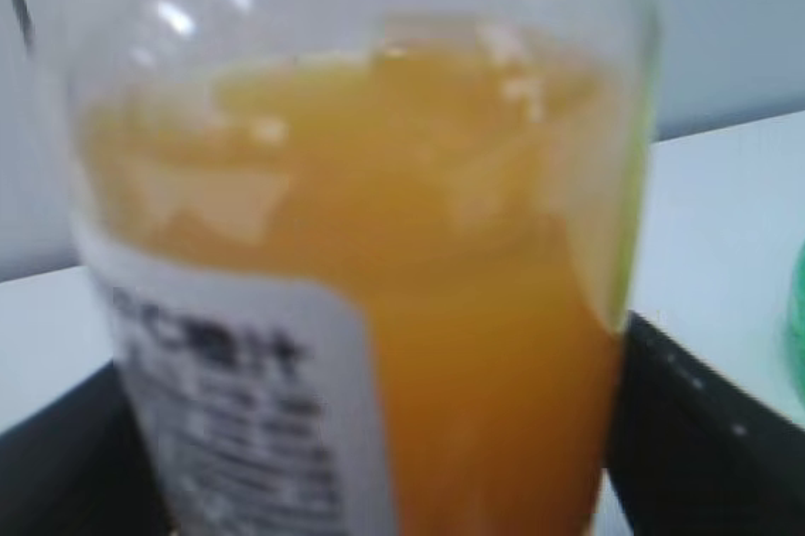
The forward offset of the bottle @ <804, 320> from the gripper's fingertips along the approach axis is 3 cm.
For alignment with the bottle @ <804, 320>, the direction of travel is right.
